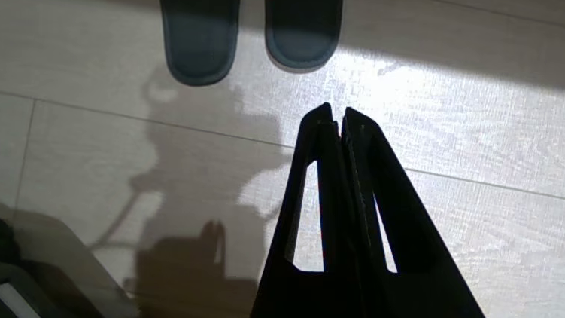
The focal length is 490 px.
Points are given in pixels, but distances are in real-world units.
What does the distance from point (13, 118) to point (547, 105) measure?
0.607 metres

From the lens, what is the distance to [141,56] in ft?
1.793

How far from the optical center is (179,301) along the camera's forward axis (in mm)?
564

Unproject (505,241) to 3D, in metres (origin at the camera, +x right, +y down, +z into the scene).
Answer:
(0.258, 0.095, 0.555)

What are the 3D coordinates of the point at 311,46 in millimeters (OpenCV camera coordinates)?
(31, -122, 519)

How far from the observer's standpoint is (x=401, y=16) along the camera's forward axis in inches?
21.24

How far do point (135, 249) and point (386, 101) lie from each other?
0.329 meters

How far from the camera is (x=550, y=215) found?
0.553 meters

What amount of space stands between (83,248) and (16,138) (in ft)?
0.473

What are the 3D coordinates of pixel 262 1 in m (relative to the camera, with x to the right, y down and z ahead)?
(-0.022, -0.177, 0.540)

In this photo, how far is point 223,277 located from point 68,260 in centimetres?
17.6

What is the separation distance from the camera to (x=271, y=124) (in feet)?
1.802

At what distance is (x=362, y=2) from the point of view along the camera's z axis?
53.9 cm

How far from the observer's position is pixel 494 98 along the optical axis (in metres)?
0.544

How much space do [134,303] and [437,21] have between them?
18.52 inches

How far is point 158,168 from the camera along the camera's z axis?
554 millimetres

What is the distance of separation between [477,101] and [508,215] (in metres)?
0.137

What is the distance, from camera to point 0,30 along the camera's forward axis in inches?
21.48
